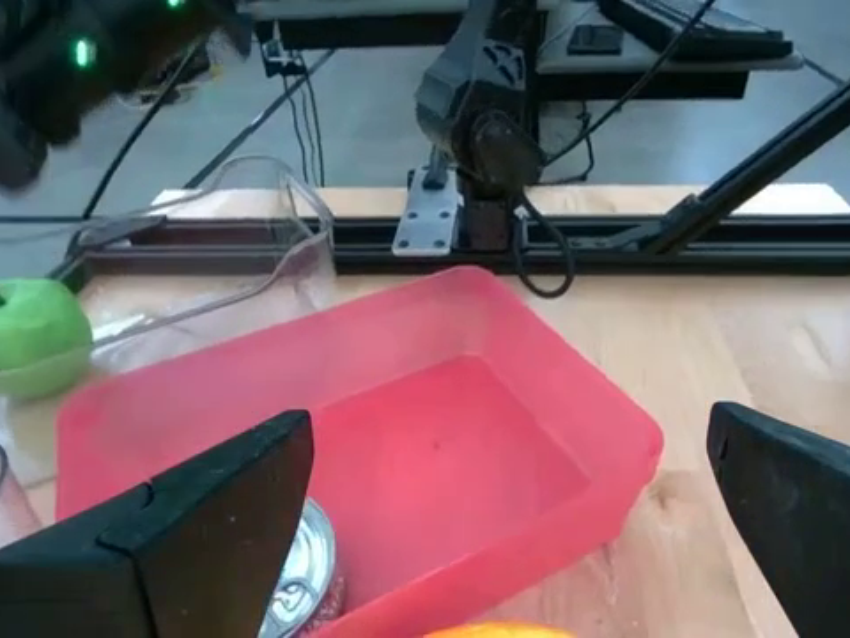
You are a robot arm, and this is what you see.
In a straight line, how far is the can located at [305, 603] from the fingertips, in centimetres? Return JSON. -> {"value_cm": 17.1}
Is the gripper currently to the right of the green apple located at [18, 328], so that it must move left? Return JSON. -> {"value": true}
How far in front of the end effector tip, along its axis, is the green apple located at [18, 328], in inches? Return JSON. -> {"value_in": 8.9}
